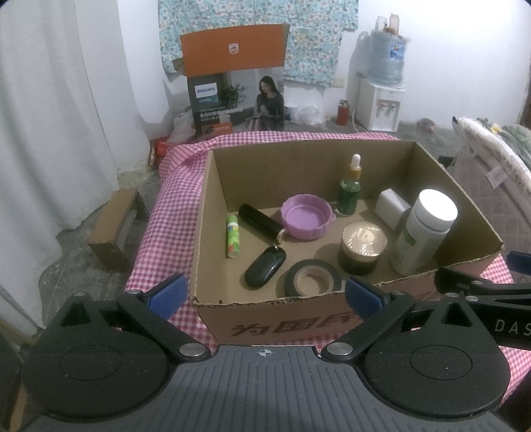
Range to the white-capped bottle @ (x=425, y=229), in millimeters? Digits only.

222

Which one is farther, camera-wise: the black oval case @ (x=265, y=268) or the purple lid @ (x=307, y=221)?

purple lid

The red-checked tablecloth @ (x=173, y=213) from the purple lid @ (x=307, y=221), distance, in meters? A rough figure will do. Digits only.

0.21

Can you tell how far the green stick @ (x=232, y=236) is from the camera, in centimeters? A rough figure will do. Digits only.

32

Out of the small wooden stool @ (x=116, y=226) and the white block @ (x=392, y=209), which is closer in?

white block

